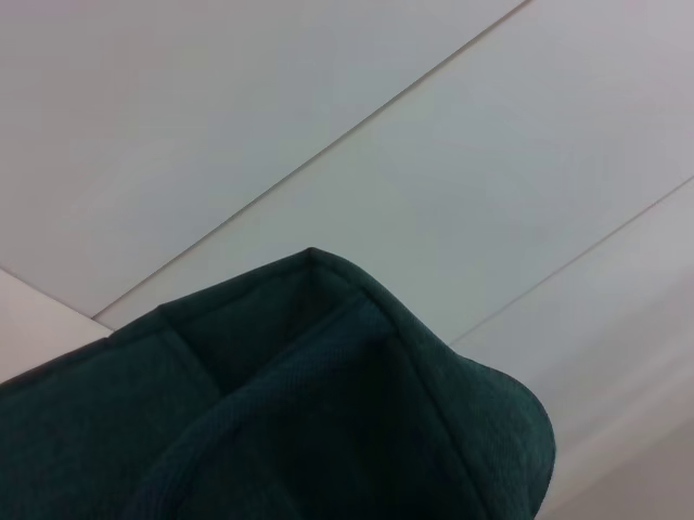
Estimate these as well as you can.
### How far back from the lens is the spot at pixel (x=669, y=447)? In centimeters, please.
About 158.2 cm

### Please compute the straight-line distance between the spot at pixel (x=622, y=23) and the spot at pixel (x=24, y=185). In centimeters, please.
About 43.7 cm

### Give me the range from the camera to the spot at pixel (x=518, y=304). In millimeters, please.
About 761 mm

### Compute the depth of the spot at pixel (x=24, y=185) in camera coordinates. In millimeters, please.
About 392 mm

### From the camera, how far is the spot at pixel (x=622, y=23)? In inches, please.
About 19.9 in

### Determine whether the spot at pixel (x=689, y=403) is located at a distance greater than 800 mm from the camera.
Yep

